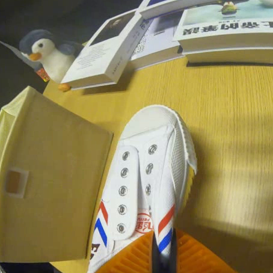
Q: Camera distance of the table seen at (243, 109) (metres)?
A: 0.230 m
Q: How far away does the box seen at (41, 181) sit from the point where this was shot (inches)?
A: 9.3 in
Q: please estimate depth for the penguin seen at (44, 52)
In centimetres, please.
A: 44.1 cm
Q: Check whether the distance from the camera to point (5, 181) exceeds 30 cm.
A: No
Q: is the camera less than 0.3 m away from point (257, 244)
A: Yes
